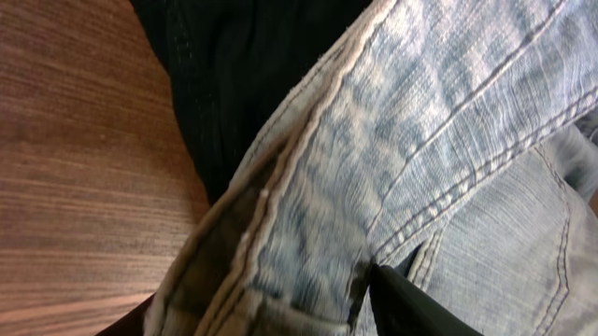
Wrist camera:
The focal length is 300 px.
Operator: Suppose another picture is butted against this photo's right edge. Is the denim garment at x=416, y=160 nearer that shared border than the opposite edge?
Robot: Yes.
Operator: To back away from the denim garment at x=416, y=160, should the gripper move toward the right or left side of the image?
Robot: Left.
